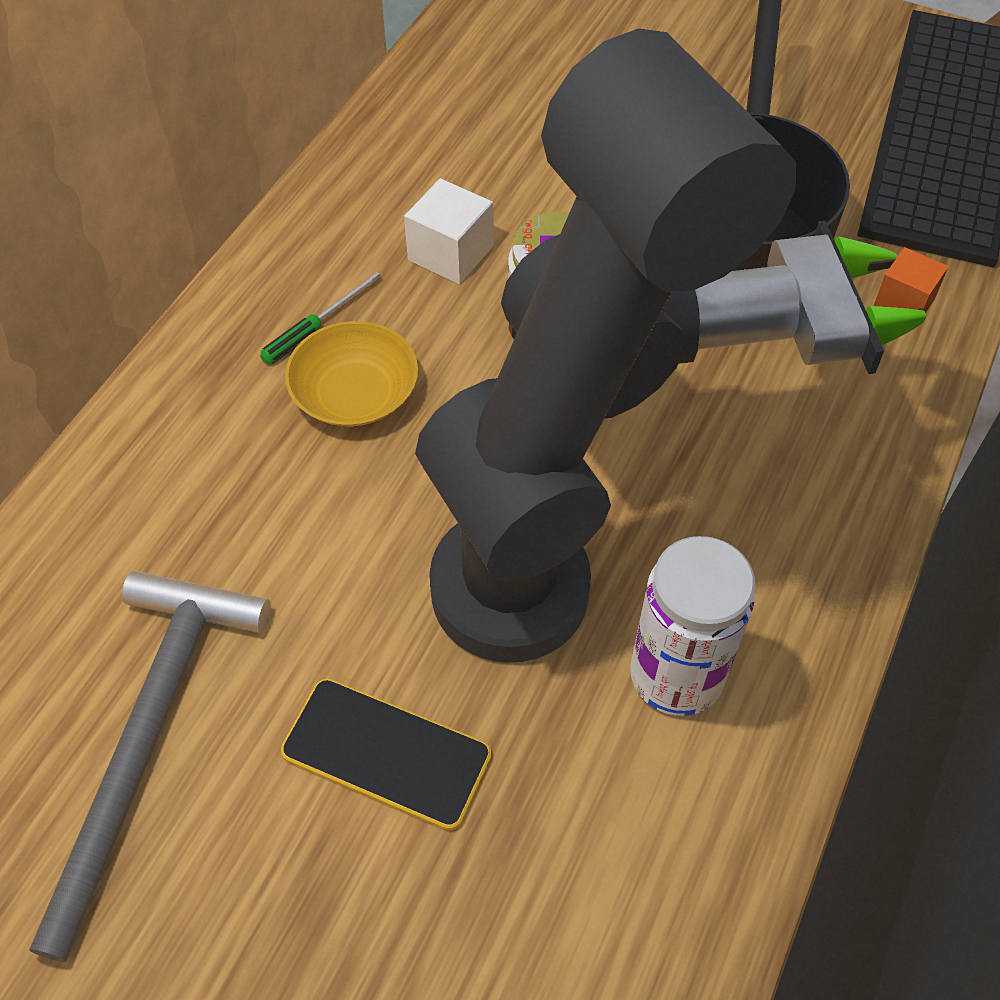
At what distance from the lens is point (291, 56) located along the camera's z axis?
1.566m

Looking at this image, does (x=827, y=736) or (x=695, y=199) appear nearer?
(x=695, y=199)

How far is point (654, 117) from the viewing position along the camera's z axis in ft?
1.965

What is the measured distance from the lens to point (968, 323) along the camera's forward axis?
1.104m

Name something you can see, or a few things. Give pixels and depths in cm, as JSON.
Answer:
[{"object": "phone", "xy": [387, 753], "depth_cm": 86.9}, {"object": "block", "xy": [911, 282], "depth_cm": 87.8}]

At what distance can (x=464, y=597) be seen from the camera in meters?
0.909

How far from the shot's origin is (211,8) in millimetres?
1374

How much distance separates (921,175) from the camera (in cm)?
119.1

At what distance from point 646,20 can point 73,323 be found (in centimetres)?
72.8

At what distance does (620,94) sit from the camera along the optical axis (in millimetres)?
611

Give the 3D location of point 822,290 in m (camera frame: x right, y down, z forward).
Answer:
(0.234, -0.152, 0.873)

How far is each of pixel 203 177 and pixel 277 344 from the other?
520 mm

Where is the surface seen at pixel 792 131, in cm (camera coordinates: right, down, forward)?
(27.1, -34.1, 111.7)

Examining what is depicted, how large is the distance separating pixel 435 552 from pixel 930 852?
18.95 inches

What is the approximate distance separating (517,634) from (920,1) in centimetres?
253.0

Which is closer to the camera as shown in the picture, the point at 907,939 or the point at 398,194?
the point at 907,939

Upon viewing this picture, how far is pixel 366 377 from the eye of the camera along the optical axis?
3.490 feet

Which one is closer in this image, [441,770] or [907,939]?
[441,770]
